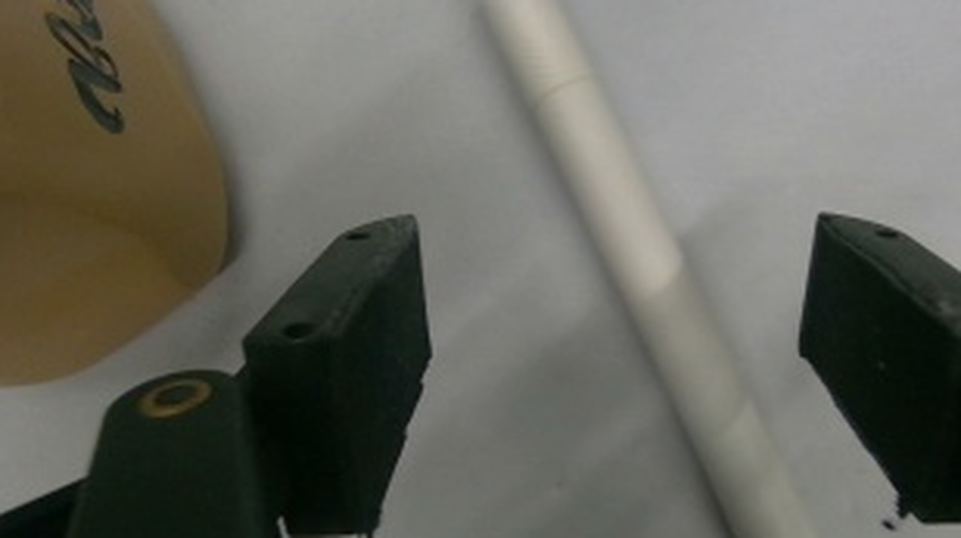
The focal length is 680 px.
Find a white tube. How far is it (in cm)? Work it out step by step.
Position in the image: (735, 446)
Endpoints: (642, 328), (701, 300)
Apparent span = √((701 − 642)² + (328 − 300)²) = 65 px
Real span ≈ 1.2 cm
Distance from the camera = focal length × real span ÷ apparent span = 680 × 1.2 ÷ 65 = 12.6 cm
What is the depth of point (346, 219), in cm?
12.9
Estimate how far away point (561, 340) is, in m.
0.13
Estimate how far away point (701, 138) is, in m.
0.13
